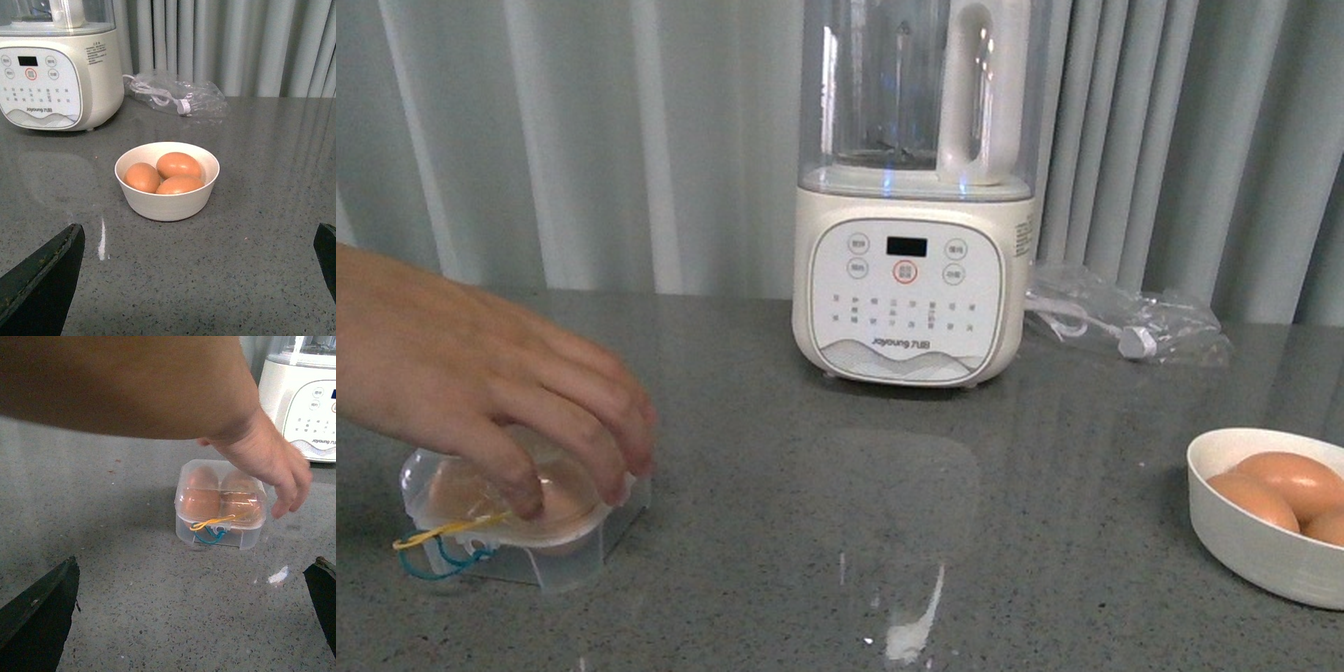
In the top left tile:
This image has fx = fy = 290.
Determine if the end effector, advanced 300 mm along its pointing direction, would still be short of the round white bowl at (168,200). Nope.
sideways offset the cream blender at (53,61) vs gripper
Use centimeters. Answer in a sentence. In the left-right direction, the cream blender at (53,61) is displaced from the claw by 19 cm to the left.
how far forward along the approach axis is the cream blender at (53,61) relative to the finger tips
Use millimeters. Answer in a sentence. Measured along the approach axis, the fingertips are short of the cream blender at (53,61) by 372 mm.
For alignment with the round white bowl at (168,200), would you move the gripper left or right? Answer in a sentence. Horizontally, the round white bowl at (168,200) is offset from the gripper to the left.
